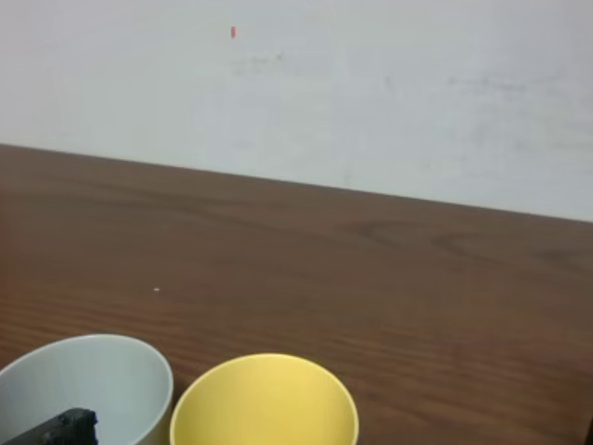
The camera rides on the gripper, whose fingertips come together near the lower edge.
the yellow cup seen at 266,416 left/right from fingers ... 3.4 cm left
the white cup seen at 103,373 side-to-side offset relative to the gripper ... 11.3 cm left
jaw tips to the yellow cup seen at 266,416 forward along the gripper's pointing direction ... 12.5 cm
the white cup seen at 103,373 depth ... 24.9 cm
